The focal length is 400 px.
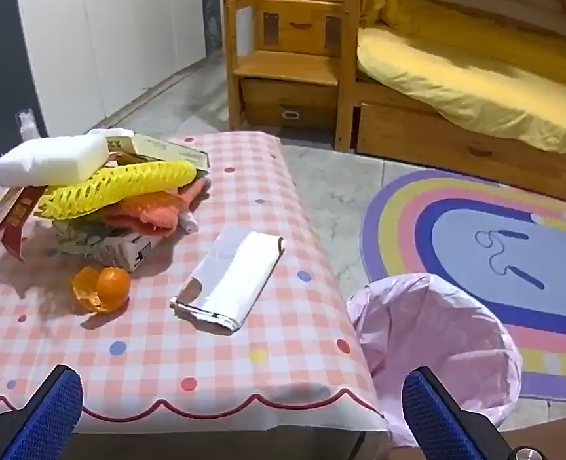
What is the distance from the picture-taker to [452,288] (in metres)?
0.578

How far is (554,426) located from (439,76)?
1208 millimetres

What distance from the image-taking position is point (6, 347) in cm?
29.3

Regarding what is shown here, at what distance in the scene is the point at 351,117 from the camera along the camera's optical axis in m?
1.445

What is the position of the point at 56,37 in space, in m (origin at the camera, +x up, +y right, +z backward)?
(0.761, -0.837, -1.239)

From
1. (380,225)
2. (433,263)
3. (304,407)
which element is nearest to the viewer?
(304,407)

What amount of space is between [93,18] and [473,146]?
159.9cm

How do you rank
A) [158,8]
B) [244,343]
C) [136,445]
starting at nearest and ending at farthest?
1. [244,343]
2. [136,445]
3. [158,8]

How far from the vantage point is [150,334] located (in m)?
0.319

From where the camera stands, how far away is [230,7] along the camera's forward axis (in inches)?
51.45

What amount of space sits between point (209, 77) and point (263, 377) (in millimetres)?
2316

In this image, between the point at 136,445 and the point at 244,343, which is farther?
the point at 136,445

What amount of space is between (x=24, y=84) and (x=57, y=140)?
44.78 inches

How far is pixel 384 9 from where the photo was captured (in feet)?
6.111

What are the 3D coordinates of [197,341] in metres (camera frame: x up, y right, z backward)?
(-0.091, -0.069, -0.316)

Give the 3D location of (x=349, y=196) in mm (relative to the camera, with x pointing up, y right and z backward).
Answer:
(108, 213, -1278)

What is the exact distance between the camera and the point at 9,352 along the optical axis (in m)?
0.289

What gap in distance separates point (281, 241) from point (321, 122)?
1295 mm

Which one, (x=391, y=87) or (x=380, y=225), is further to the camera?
(x=391, y=87)

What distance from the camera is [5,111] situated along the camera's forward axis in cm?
109.5

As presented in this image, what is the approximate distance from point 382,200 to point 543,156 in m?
0.695

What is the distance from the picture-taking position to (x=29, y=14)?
1.078 m

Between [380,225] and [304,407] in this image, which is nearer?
[304,407]
